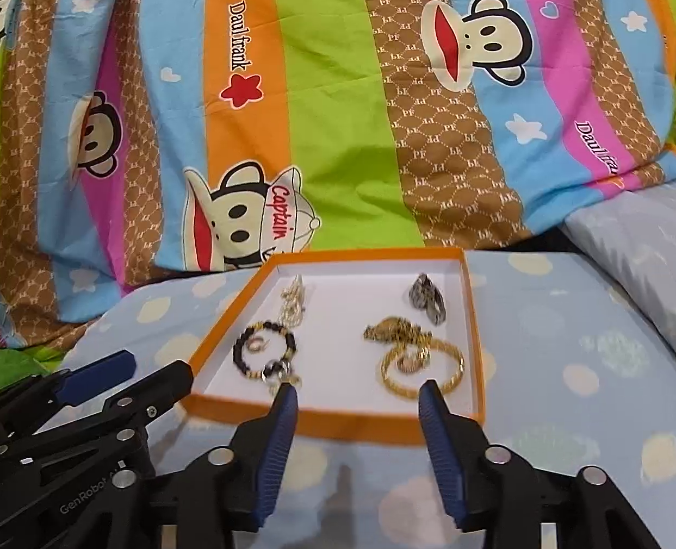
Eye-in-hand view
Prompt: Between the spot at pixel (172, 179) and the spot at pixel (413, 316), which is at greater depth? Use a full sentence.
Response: Of the spot at pixel (172, 179) and the spot at pixel (413, 316), the one sitting further away is the spot at pixel (172, 179).

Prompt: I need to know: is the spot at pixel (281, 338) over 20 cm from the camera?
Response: yes

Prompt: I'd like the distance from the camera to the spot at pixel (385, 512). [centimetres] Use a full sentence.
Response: Along the camera's viewing axis, the spot at pixel (385, 512) is 14.2 cm out.

